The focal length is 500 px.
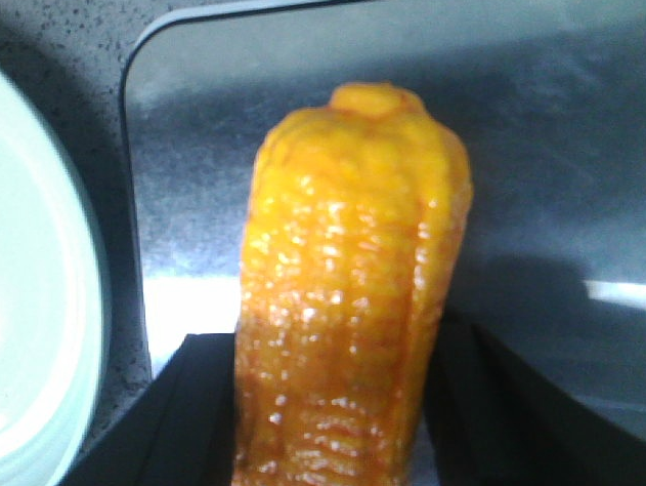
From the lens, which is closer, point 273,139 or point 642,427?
point 273,139

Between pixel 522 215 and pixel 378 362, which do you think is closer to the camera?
pixel 378 362

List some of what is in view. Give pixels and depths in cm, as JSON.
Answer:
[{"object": "corn", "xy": [349, 305], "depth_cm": 9.3}]

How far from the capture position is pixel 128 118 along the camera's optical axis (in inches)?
5.58

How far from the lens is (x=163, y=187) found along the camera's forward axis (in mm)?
143

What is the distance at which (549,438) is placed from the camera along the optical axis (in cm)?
7.5

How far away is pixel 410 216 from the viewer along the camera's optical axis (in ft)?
0.302

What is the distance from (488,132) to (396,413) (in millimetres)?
69

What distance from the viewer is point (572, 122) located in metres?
0.118

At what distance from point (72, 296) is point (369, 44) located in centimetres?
13.1

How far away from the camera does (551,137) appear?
0.120m

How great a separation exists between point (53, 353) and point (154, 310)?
0.065 metres

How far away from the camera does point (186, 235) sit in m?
0.145

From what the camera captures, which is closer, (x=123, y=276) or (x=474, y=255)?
(x=474, y=255)

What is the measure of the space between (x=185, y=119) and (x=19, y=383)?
12.6cm

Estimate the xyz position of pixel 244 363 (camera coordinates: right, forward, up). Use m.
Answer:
(-0.016, 0.100, -0.024)

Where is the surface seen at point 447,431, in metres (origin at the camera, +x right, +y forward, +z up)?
(0.023, 0.094, -0.035)

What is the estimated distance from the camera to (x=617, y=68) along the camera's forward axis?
115 millimetres
